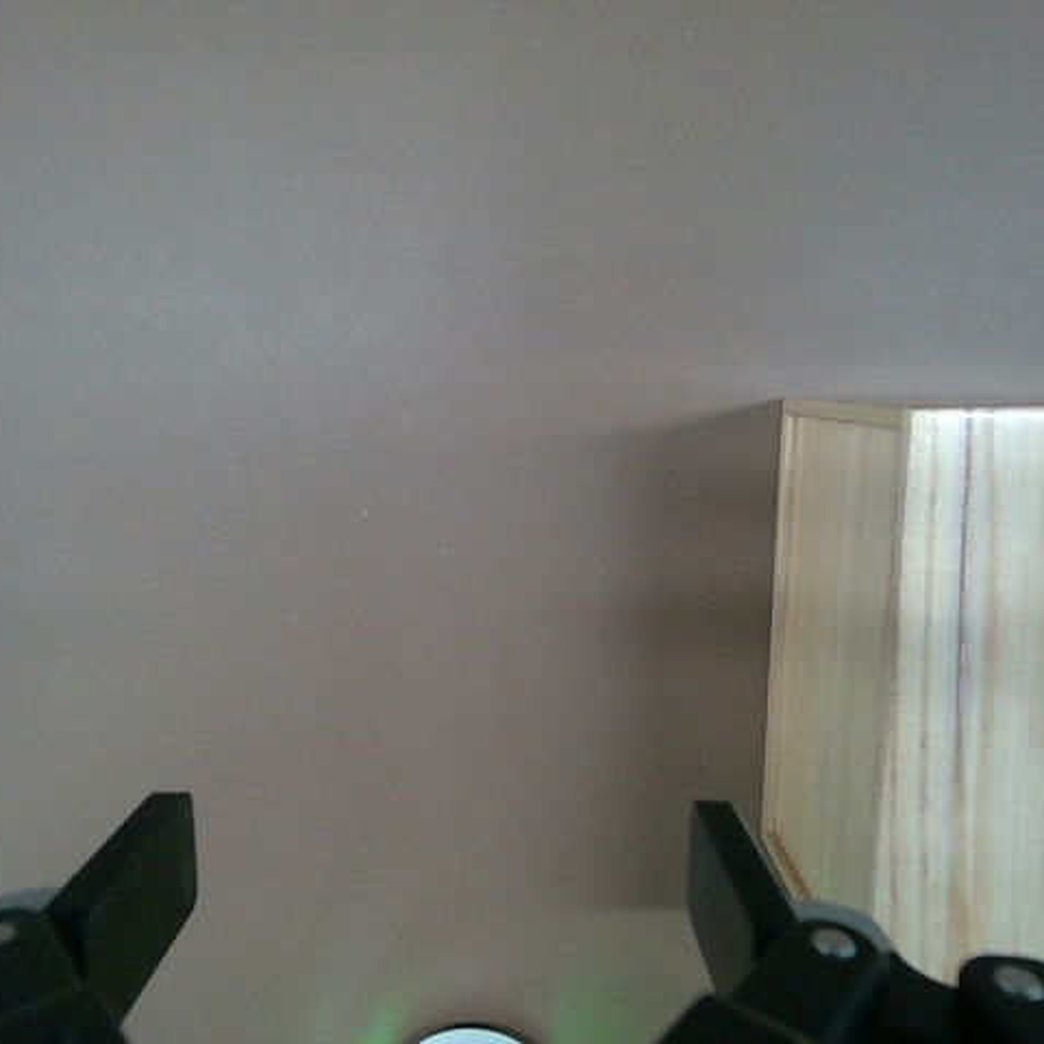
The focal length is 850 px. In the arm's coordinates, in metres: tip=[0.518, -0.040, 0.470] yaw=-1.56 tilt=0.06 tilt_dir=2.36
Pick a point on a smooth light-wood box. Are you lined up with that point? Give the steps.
Smooth light-wood box: pixel (975, 749)
Where the gripper would land: (511, 530)
Error right in the image ≈ 0.242 m
Error up in the image ≈ -0.091 m
Image right, in the arm's axes = (cos(yaw), sin(yaw)) = (cos(-1.56), sin(-1.56)) = (0.011, -1.000)
Image up, in the arm's axes = (-sin(yaw), cos(yaw)) = (1.000, 0.011)
Move = error right × image right + error up × image up = 0.242 × (0.011, -1.000) + (-0.091) × (1.000, 0.011) = (-0.088, -0.243) m
New position = tip + move = (0.518, -0.040) + (-0.088, -0.243) = (0.430, -0.283) m
Length of the move = √((-0.088)² + (-0.243)²) = 0.258 m
Lined up (within 0.02 m)? 0.258 ≥ 0.02, so no
